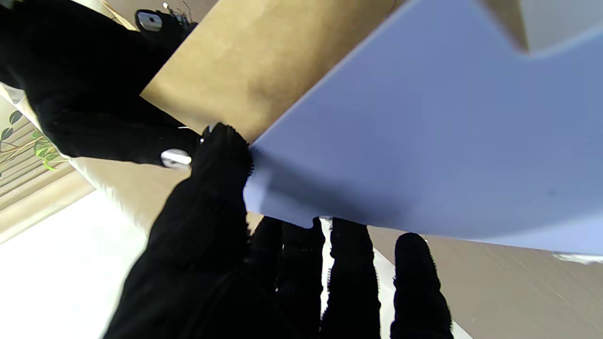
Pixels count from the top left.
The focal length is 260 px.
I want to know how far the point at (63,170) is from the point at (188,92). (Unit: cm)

approx. 57.6 centimeters

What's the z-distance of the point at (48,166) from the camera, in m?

approx. 0.548 meters

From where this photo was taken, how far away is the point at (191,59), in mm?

approx. 140 millimeters

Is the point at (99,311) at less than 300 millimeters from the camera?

no

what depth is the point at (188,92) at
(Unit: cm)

approx. 15.7 centimeters

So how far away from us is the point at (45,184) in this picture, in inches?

approx. 20.5 inches

